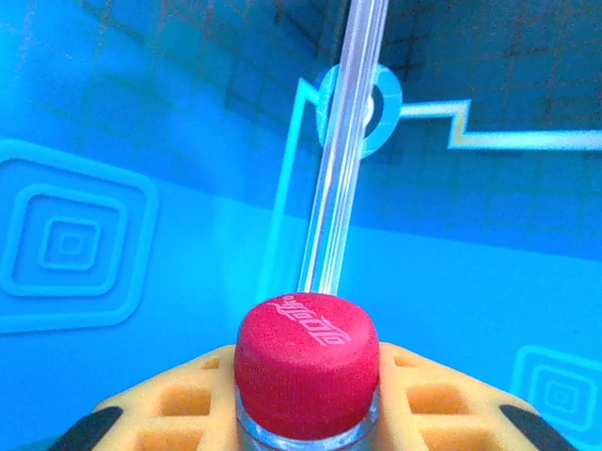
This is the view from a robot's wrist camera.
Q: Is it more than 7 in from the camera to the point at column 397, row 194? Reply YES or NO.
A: YES.
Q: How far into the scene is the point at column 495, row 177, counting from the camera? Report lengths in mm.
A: 368 mm.
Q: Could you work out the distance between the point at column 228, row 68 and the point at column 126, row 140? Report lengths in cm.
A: 11.8 cm.
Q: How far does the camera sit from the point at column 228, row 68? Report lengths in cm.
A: 32.6 cm.
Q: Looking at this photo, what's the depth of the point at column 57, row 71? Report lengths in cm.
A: 22.4 cm.
